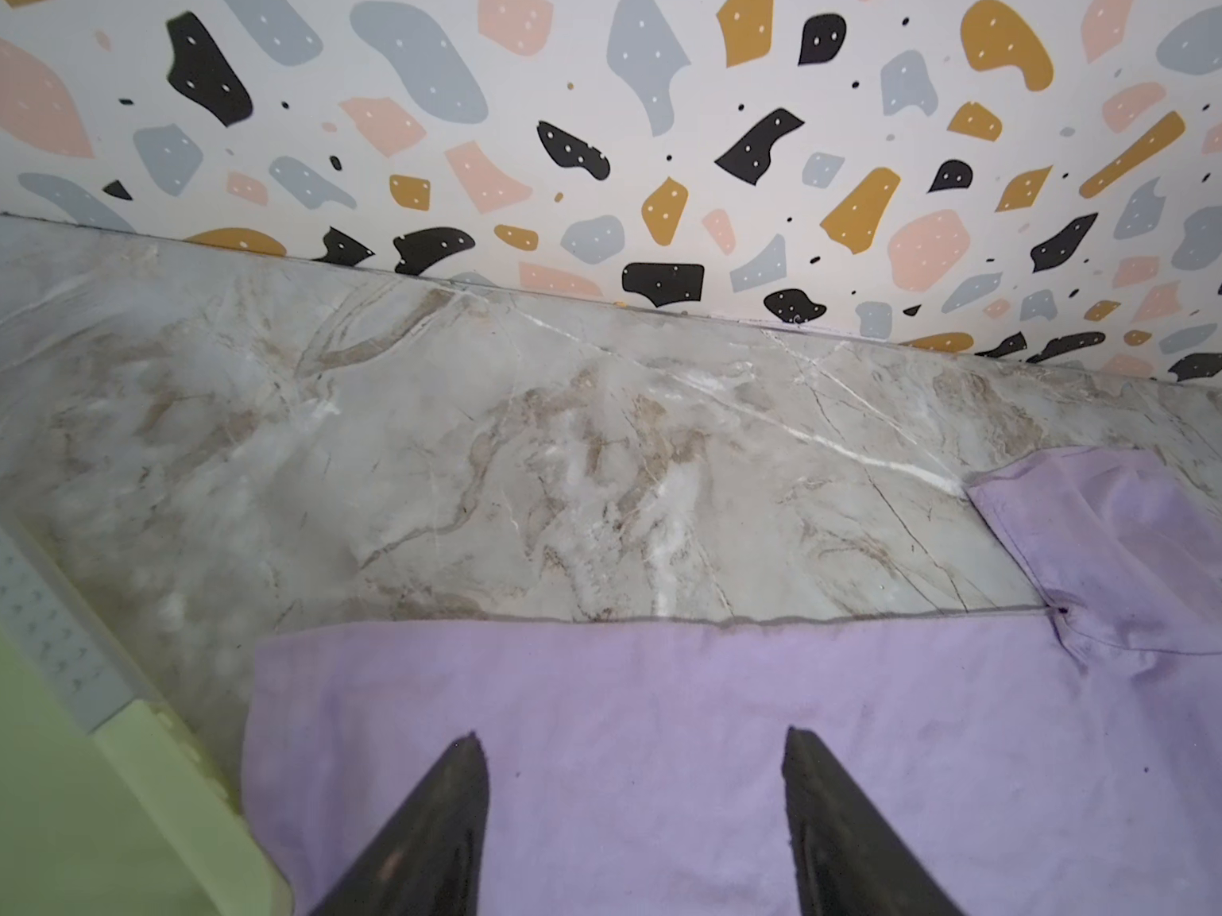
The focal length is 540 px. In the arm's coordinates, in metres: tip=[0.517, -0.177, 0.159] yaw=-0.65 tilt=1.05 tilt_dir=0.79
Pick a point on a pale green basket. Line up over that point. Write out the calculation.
Pale green basket: at (58, 798)
Where the gripper would land: (551, 805)
Gap right in the image ≈ -0.165 m
Gap up in the image ≈ 0.002 m
Image right, in the arm's axes = (cos(yaw), sin(yaw)) = (cos(-0.65), sin(-0.65)) = (0.796, -0.605)
Image up, in the arm's axes = (-sin(yaw), cos(yaw)) = (0.605, 0.796)
Move = gap right × image right + gap up × image up = -0.165 × (0.796, -0.605) + 0.002 × (0.605, 0.796) = (-0.130, 0.101) m
Target = tip + move = (0.517, -0.177) + (-0.130, 0.101) = (0.387, -0.076) m
Length of the move = √((-0.130)² + 0.101²) = 0.165 m
Already lined up (within 0.02 m)? 0.165 ≥ 0.02, so no
